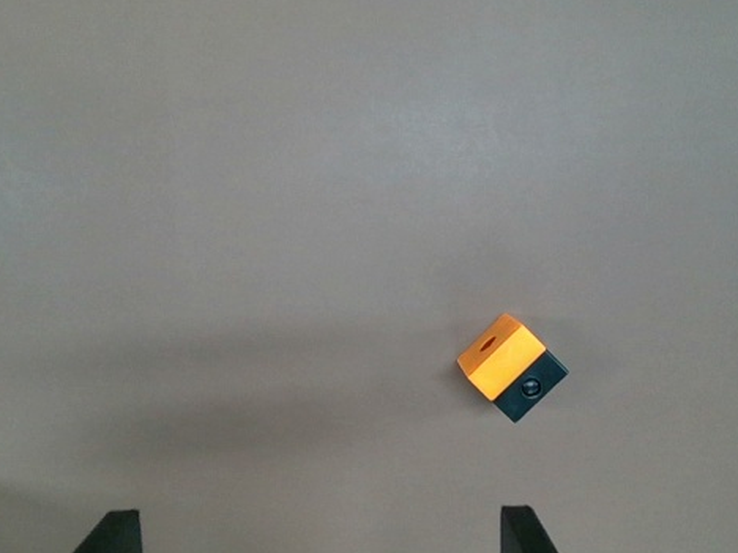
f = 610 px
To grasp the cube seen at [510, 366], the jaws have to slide right.
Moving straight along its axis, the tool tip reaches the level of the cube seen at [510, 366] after 0.395 m.
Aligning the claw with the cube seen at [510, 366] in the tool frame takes 0.151 m right and 0.053 m down.
